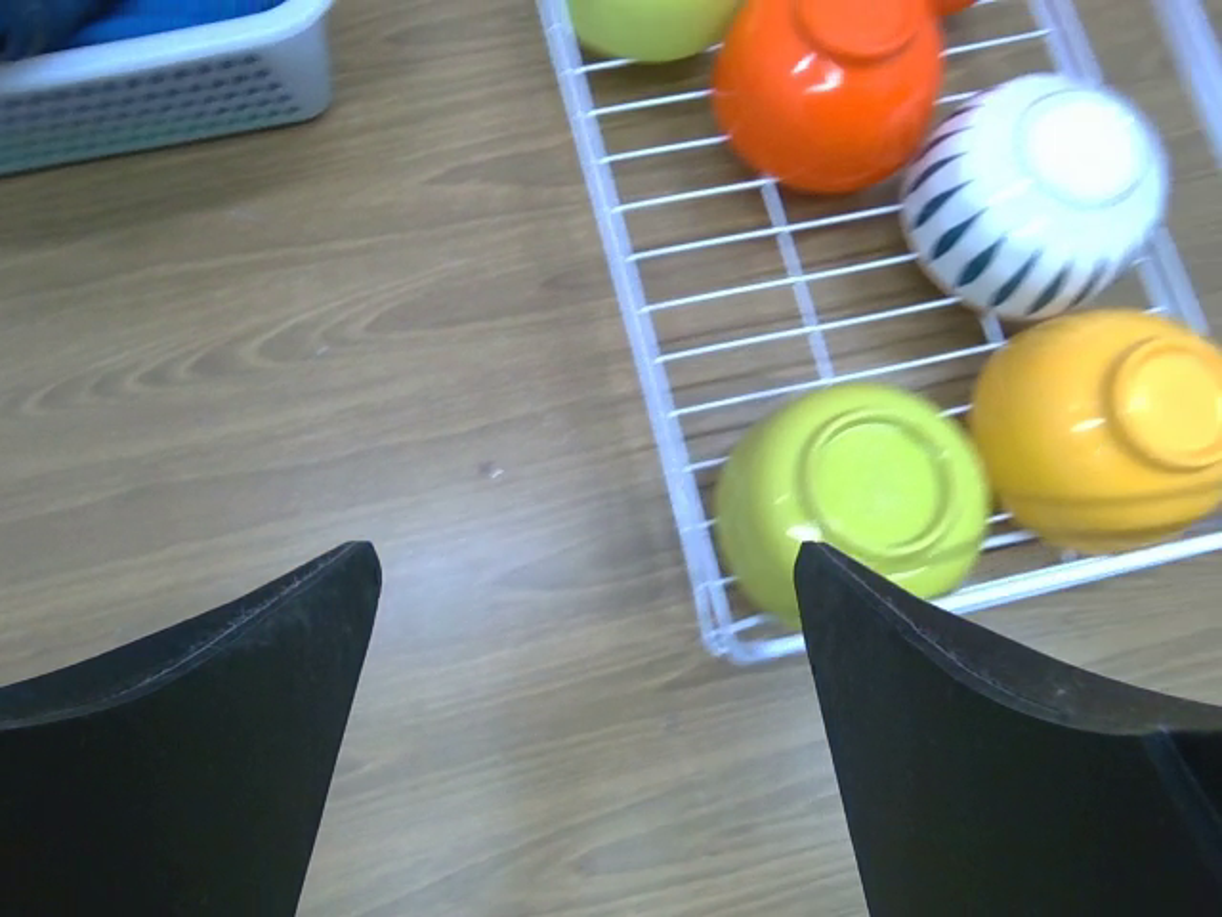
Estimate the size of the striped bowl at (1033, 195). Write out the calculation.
Physical size ~ 10.1 cm
Edges: (954, 114), (1116, 276)
Apparent size = sqrt((1116 - 954)**2 + (276 - 114)**2) = 229 px
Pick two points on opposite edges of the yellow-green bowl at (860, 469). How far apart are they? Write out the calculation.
Physical size ~ 10.9 cm
Edges: (714, 530), (982, 469)
Apparent size = sqrt((982 - 714)**2 + (530 - 469)**2) = 275 px
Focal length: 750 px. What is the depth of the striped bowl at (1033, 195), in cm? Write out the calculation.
Distance = focal length * physical size / apparent size = 750 * 10.1 / 229 = 33.1 cm
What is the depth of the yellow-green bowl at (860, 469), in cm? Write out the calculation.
Distance = focal length * physical size / apparent size = 750 * 10.9 / 275 = 29.7 cm
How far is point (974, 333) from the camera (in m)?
0.400
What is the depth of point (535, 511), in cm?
37.5
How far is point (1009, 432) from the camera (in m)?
0.317
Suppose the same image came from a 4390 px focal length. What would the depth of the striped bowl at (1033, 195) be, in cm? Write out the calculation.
Distance = focal length * physical size / apparent size = 4390 * 10.1 / 229 = 193.6 cm
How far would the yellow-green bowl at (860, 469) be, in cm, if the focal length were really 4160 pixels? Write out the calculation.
Distance = focal length * physical size / apparent size = 4160 * 10.9 / 275 = 164.9 cm
